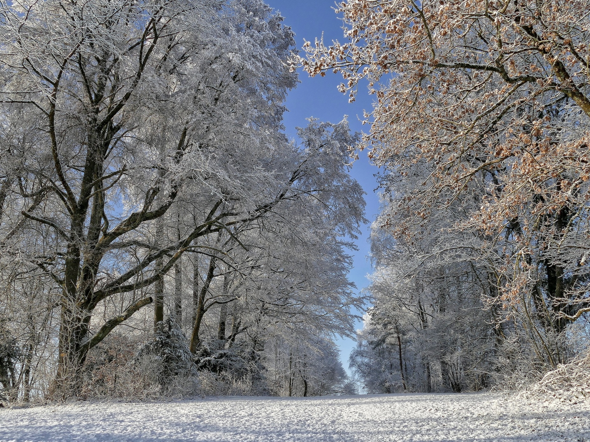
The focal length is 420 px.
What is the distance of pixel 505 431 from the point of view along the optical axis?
4269 millimetres

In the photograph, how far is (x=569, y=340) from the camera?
8.14 metres

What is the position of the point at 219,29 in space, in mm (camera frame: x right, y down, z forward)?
(-1596, -4055, 8879)

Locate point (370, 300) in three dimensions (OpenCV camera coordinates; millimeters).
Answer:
(2619, 2744, 14698)

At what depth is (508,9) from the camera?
501 centimetres

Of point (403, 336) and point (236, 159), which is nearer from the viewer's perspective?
point (236, 159)

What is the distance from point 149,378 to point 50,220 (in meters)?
3.90

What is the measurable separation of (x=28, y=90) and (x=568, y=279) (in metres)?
13.2

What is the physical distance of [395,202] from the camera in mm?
9362

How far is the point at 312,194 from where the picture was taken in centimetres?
1103

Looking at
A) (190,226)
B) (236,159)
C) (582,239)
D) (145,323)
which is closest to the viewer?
(582,239)

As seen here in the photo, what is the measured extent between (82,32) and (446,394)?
974 cm

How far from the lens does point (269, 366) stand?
68.7ft

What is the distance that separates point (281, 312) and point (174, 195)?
6396 millimetres

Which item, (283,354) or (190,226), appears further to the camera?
(283,354)

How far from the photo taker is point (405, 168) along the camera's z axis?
23.5 feet

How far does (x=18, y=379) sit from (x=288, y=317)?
7813 millimetres

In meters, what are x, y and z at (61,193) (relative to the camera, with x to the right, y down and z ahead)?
(-5.03, -0.60, 9.00)

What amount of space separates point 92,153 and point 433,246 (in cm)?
944

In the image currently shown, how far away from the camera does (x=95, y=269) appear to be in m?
8.99

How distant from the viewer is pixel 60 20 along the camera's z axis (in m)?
6.43

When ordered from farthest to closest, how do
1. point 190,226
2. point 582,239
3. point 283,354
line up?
point 283,354 → point 190,226 → point 582,239

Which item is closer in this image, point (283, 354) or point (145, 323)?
point (145, 323)
